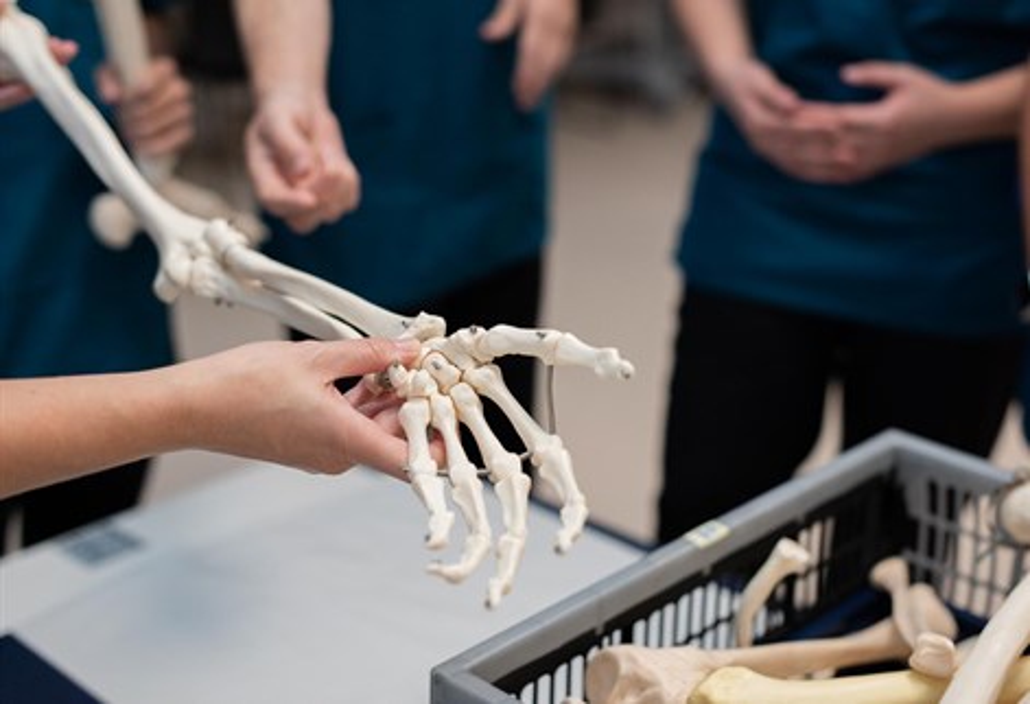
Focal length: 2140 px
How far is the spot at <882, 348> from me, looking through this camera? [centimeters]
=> Roughly 225.2 cm from the viewpoint.
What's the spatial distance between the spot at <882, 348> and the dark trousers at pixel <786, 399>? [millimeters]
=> roughly 114 mm
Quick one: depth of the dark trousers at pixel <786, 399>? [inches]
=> Estimated at 89.6 in.
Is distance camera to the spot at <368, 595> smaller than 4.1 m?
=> Yes.
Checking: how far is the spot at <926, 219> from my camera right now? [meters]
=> Looks like 2.208 m.
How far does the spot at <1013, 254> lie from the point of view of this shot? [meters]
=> Looks like 2.223 m.
